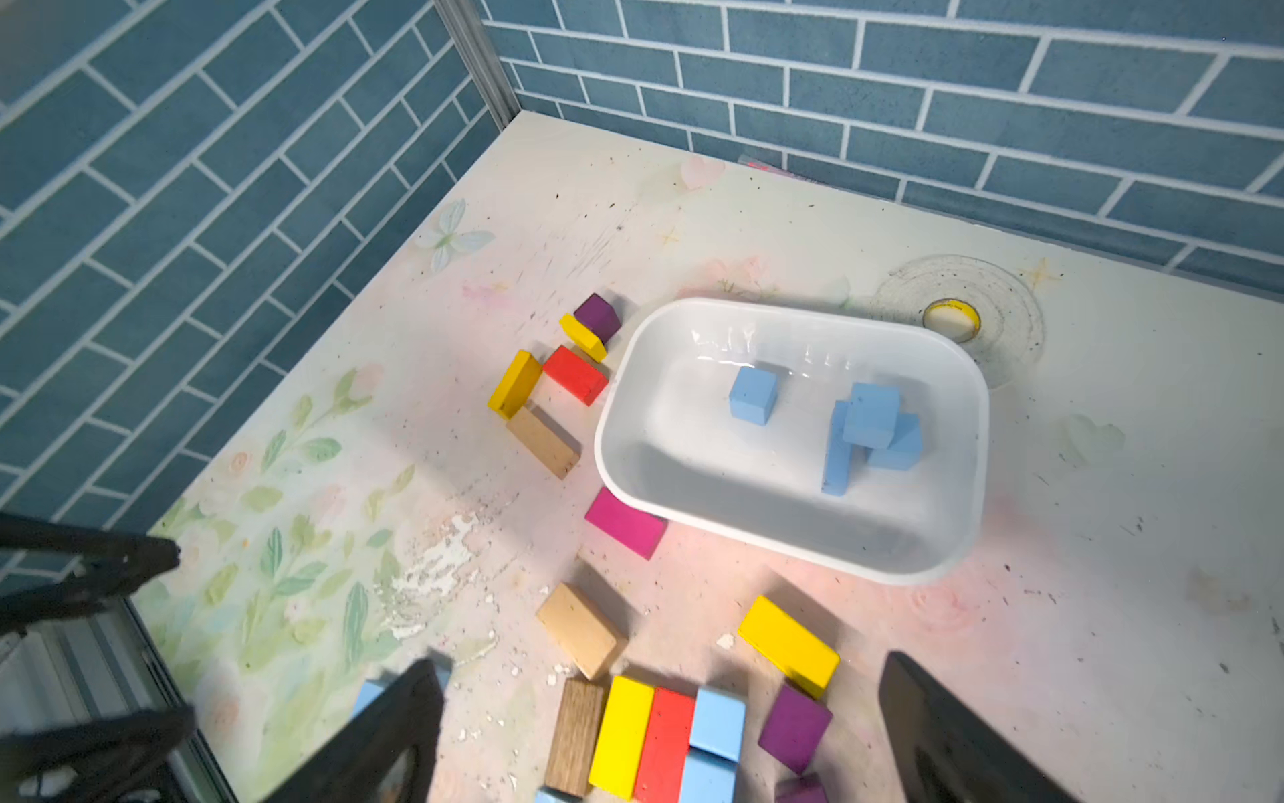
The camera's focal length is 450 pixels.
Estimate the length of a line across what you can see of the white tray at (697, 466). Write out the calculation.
True size: about 24.6 cm
Edges: (618, 371), (984, 479)
Apparent size = sqrt((984 - 618)^2 + (479 - 371)^2) = 382 px
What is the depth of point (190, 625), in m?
0.420
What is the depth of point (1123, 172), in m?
0.339
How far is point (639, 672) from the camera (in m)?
0.321
